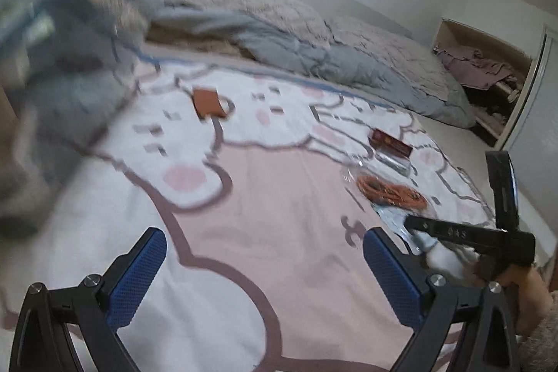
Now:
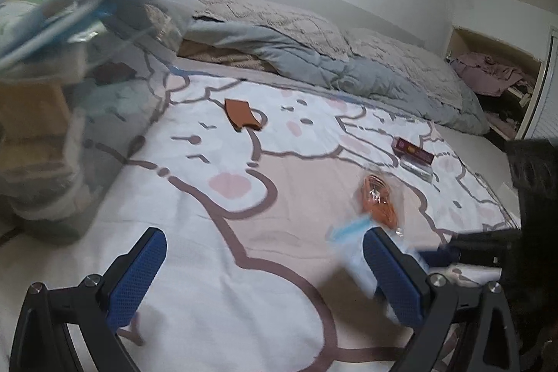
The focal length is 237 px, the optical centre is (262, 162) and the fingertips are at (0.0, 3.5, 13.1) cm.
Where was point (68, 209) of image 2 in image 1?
[27, 204]
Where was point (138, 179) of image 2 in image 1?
[94, 172]
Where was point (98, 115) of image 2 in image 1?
[61, 107]
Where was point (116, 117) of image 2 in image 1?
[79, 109]
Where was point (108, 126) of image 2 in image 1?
[70, 118]
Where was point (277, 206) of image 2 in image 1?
[231, 200]
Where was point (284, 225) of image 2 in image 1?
[237, 222]
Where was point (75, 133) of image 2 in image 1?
[27, 129]
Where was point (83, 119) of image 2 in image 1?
[35, 114]
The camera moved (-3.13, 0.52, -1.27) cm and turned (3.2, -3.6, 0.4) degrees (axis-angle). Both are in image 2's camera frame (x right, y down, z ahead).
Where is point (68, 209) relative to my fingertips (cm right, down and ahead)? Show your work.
In image 1: (27, 204)
Lens distortion: too large to triangulate
Depth by eye ≈ 14.6 cm
Right of the camera ≈ -16.2 cm
Down from the camera ≈ 3.9 cm
Offset = (right, down, depth) − fingertips = (-16.2, 3.9, 14.6) − (0.0, 3.5, 13.1) = (-16.2, 0.4, 1.5) cm
Between the fingers? no
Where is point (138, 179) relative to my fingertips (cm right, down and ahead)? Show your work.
In image 1: (94, 172)
Lens distortion: too large to triangulate
Depth by eye ≈ 22.6 cm
Right of the camera ≈ -13.1 cm
Down from the camera ≈ 1.8 cm
Offset = (right, down, depth) − fingertips = (-13.1, 1.8, 22.6) − (0.0, 3.5, 13.1) = (-13.1, -1.7, 9.5) cm
Between the fingers? no
